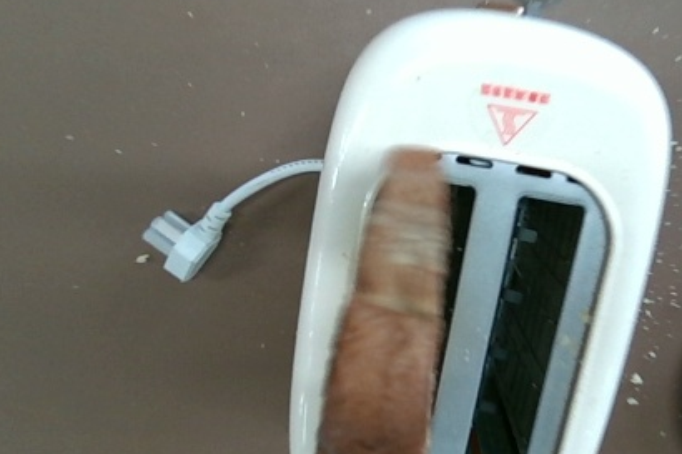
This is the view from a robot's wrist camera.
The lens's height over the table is 38.9 cm.
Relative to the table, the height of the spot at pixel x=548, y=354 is 15.4 cm.
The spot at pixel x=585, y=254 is 15.7 cm above the table.
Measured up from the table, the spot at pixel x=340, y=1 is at 0.0 cm.
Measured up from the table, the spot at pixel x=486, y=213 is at 15.6 cm.
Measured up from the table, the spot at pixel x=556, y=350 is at 15.6 cm.
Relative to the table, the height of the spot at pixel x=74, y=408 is 0.0 cm.
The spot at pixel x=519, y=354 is 13.8 cm above the table.
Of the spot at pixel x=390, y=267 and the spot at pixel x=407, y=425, the spot at pixel x=390, y=267 is lower.
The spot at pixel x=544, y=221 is 14.2 cm above the table.
